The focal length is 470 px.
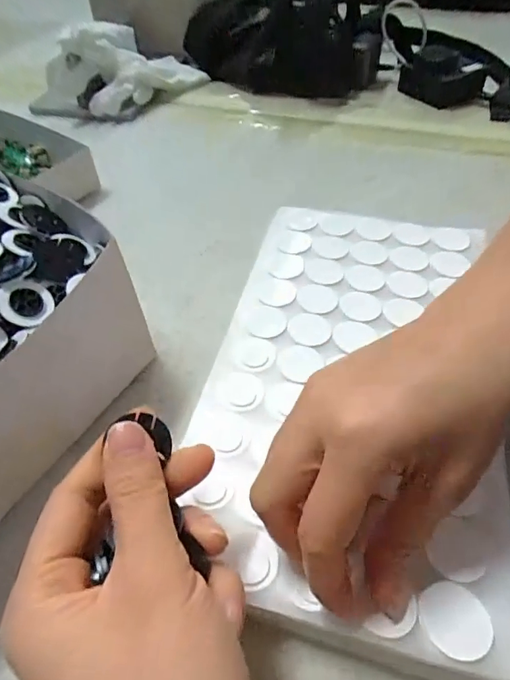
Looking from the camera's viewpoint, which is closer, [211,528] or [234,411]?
[211,528]

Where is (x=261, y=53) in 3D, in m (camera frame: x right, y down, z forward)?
(0.011, -0.453, 0.741)

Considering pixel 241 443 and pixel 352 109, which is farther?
pixel 352 109

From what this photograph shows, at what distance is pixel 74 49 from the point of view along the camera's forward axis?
0.521 meters

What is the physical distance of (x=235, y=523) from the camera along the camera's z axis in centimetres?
22.1

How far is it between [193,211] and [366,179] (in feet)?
0.644

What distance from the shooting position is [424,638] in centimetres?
18.7

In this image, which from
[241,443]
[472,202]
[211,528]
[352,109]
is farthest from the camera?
[352,109]

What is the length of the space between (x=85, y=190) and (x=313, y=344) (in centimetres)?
30.2

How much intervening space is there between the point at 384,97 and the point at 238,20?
0.808 feet

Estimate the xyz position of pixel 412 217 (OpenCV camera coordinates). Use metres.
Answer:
(0.177, -0.137, 0.527)

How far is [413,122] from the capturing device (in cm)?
52.9

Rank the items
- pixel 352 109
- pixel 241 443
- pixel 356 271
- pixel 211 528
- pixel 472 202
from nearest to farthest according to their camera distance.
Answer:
pixel 211 528 < pixel 241 443 < pixel 356 271 < pixel 472 202 < pixel 352 109

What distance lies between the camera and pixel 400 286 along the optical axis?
323 millimetres

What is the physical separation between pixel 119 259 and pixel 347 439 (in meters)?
0.161

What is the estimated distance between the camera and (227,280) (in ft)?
1.878

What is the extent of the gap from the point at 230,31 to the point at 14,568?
0.733 meters

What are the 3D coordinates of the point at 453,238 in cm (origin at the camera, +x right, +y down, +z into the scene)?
(15.1, -7.7, 35.7)

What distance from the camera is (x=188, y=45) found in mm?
743

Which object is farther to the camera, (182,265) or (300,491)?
(182,265)

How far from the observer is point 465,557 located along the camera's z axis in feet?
0.675

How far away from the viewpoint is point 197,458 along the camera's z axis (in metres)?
0.189

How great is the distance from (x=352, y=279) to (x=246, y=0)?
50.1 cm
